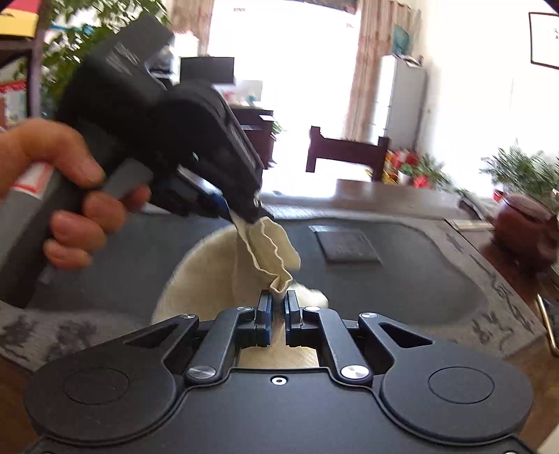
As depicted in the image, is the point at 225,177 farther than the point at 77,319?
No

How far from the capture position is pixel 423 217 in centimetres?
56.2

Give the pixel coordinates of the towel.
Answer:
(266, 251)

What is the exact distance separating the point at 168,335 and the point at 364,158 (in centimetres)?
123.6

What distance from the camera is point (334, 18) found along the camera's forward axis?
2.726 metres

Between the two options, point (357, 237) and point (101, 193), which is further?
point (357, 237)

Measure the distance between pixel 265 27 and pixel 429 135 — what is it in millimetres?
2672

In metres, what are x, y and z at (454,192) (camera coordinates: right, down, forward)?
(1.993, -0.443, 2.465)

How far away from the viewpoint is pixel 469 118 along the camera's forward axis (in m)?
2.178

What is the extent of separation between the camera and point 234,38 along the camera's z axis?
274.5cm

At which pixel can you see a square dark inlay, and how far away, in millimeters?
(346, 244), 418 millimeters

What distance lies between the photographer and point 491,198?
2.257ft

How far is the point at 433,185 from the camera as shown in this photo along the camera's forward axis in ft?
9.034

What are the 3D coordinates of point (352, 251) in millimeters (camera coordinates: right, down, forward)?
(114, 33, 400)

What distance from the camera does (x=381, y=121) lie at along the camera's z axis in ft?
10.390

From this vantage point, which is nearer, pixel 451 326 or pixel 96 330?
pixel 96 330

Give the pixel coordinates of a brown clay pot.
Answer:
(524, 224)

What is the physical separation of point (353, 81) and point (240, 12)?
74.70 inches

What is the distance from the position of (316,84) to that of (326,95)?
0.705 feet

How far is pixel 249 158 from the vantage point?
142 millimetres
